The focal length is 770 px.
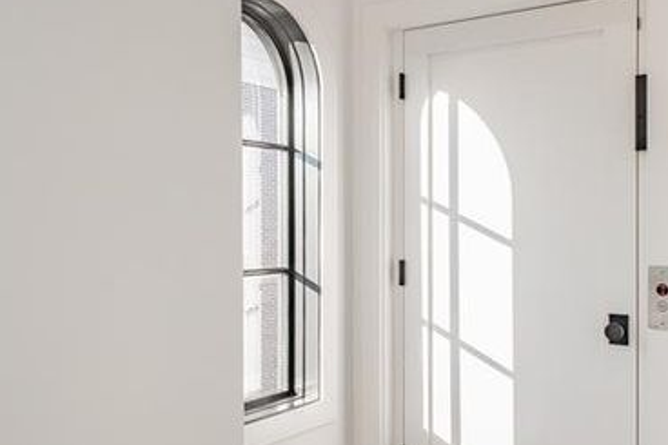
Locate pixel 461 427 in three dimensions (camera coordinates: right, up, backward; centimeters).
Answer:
(48, -76, -283)

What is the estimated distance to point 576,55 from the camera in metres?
2.53

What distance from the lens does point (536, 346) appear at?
8.64 ft

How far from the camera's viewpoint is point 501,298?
2714 millimetres

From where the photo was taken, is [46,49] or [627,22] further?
[627,22]

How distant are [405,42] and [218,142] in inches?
52.8

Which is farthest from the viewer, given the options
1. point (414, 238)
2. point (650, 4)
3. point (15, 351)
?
point (414, 238)

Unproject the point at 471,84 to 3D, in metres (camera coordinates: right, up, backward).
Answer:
(0.50, 0.50, -2.77)

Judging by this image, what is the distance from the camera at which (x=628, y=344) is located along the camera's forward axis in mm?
2409

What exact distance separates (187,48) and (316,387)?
1.59 m

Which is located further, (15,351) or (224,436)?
(224,436)

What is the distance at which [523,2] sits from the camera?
260 centimetres

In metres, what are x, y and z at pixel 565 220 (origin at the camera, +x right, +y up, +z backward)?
(0.79, 0.01, -2.55)

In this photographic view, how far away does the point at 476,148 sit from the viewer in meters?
2.77

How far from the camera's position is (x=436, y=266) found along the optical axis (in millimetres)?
2880

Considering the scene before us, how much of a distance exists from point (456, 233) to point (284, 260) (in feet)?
2.18

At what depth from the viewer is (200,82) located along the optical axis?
178 centimetres

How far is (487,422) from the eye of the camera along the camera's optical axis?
2.76m

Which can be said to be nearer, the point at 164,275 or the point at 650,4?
the point at 164,275

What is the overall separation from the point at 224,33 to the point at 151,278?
600mm

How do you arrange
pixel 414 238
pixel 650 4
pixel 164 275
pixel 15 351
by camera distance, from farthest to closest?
pixel 414 238 → pixel 650 4 → pixel 164 275 → pixel 15 351

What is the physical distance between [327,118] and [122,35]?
4.49ft

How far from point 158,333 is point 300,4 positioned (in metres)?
1.52
